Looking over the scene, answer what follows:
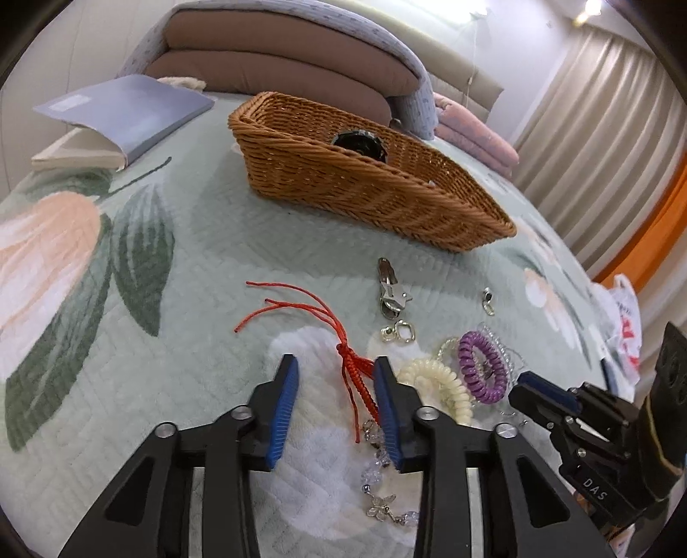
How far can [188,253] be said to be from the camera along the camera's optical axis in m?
0.143

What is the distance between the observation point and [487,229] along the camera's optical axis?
0.709 feet

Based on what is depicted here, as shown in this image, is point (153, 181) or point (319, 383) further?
point (153, 181)

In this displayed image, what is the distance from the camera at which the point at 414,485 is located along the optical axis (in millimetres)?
105

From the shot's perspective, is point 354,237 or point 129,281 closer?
point 129,281

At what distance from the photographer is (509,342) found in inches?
8.24

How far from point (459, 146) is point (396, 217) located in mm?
1248

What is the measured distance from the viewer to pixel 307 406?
0.116 meters

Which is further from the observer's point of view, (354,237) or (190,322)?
(354,237)

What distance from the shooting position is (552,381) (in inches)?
7.98

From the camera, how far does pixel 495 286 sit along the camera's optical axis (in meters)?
0.265

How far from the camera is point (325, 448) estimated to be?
0.106 metres

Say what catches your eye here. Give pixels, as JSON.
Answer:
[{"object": "blue book", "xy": [125, 112]}, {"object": "red cord bracelet", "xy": [357, 369]}]

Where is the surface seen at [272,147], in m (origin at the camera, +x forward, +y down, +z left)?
(0.143, -0.091, 0.041)

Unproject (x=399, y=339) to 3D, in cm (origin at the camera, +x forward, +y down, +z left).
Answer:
(16.3, 2.9, -3.8)

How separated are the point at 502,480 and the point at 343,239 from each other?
188 mm

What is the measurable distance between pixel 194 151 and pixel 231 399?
0.250 metres
